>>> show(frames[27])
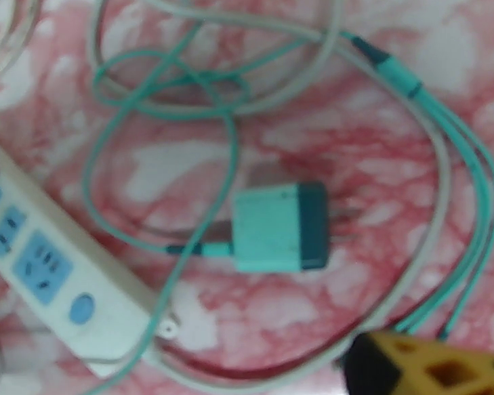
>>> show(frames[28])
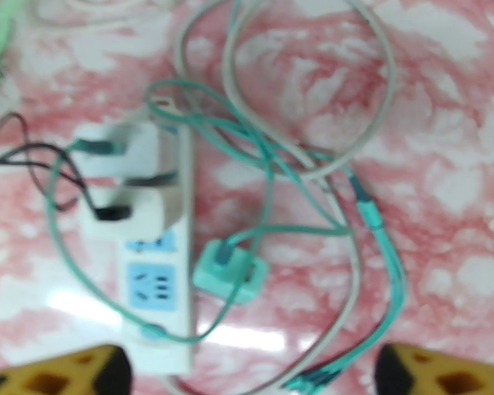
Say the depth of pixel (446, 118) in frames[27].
0.208 metres
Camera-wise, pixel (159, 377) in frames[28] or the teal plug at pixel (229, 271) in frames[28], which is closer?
the teal plug at pixel (229, 271) in frames[28]
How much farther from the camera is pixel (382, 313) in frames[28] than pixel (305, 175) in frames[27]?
0.038 metres
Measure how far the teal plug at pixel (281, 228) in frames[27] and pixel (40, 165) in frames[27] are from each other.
0.162 metres
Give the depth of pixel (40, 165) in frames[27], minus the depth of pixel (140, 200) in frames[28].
0.089 metres
